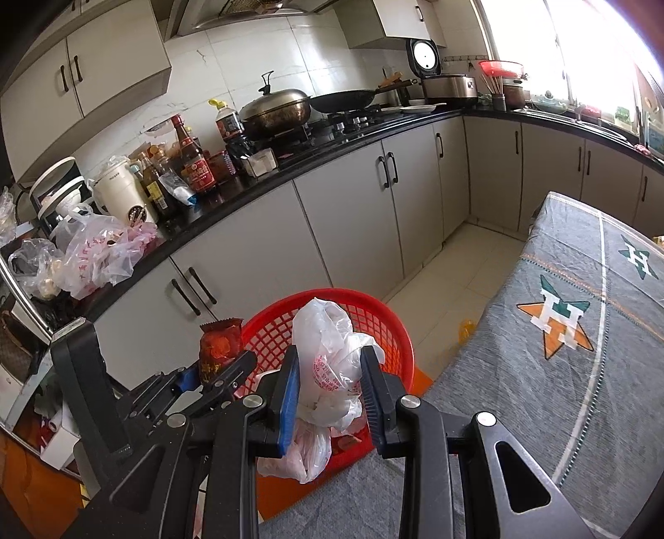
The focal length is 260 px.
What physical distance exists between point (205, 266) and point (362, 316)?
496 millimetres

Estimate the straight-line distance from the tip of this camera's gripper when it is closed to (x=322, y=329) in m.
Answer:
0.017

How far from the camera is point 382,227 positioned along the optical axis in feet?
3.227

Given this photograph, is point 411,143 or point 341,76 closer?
point 411,143

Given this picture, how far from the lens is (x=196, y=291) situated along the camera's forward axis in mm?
624

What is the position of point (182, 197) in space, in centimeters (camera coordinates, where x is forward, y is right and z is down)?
(67.1, -45.3, -27.7)

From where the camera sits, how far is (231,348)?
0.190 metres

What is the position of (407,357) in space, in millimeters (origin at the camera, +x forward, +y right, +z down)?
(209, 70, 62)

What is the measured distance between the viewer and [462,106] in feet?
3.316

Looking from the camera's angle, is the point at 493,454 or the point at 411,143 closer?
the point at 493,454

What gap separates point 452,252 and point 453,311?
44.7cm

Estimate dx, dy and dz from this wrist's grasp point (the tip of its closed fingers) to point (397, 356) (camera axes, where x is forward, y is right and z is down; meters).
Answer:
(0.096, 0.064, 0.029)

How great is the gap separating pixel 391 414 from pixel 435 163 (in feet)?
4.165

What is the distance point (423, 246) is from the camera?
124.0cm

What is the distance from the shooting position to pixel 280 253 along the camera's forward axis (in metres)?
0.748

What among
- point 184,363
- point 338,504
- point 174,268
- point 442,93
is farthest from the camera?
point 442,93

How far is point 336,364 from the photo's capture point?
0.113 meters

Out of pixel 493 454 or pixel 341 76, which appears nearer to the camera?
pixel 493 454

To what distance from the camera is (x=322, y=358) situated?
11.4 cm

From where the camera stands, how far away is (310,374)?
0.114 meters

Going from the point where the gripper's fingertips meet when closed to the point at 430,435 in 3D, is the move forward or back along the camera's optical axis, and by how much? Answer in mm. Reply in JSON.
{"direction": "back", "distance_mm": 71}

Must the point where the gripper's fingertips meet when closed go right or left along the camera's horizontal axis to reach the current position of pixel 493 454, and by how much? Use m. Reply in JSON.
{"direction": "right", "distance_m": 0.043}

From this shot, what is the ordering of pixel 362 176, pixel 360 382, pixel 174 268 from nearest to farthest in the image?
pixel 360 382 → pixel 174 268 → pixel 362 176

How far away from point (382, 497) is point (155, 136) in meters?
1.234

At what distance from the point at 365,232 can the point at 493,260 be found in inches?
32.98

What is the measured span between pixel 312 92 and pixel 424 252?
1.059 m

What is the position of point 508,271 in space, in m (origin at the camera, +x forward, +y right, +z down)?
(1.120, 0.974, -0.078)
